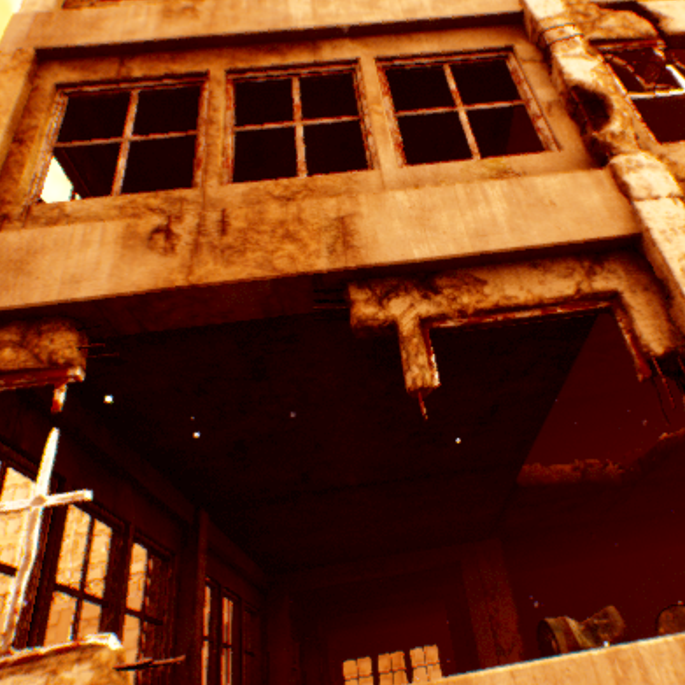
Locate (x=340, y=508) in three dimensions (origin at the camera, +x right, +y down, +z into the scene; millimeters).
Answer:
(31, 2603, 9028)

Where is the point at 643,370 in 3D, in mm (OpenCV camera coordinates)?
(1883, 173, 3301)

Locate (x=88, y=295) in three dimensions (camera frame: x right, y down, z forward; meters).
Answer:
(-1.58, -0.31, 3.75)

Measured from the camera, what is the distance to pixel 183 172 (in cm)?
698

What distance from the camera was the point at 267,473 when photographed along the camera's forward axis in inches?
291

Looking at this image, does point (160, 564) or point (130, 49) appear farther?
point (160, 564)

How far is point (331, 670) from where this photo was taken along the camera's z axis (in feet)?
75.2

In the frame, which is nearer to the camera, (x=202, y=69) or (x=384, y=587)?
(x=202, y=69)

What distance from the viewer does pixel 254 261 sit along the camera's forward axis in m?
3.78

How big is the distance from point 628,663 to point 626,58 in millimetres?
13087

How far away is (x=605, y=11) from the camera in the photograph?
17.7 ft

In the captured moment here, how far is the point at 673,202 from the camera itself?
3641mm

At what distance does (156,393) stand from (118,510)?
1478 millimetres

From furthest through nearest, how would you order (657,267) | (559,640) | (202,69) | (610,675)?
1. (559,640)
2. (202,69)
3. (657,267)
4. (610,675)

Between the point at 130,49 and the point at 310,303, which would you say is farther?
the point at 130,49

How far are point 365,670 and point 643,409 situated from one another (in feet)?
115

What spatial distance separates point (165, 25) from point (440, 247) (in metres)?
3.79

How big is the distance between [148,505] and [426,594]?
11.9 metres

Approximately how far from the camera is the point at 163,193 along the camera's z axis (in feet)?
14.4

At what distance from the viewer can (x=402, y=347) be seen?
3511 mm

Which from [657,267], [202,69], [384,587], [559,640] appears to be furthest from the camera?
[384,587]

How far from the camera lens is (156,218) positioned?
4073mm

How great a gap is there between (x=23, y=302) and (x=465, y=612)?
1549 cm
